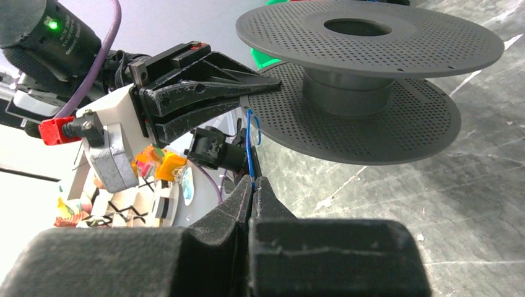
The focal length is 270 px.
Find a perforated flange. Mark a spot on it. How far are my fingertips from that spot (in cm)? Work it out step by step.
Where the fingertips would meet: at (256, 181), depth ≈ 14.9 cm
Perforated flange: at (398, 136), depth ≈ 20.3 cm
Forward = object depth − fingertip depth = 20.3 − 14.9 = 5.4 cm
Right of the fingertips ≈ 10.5 cm
Down from the fingertips ≈ -2.7 cm
Straight-line distance = √(forward² + right² + down²) = √(5.4² + 10.5² + (-2.7)²) = 12.1 cm
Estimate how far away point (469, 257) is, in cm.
25.5
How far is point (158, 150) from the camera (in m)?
1.063
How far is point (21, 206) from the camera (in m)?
2.772
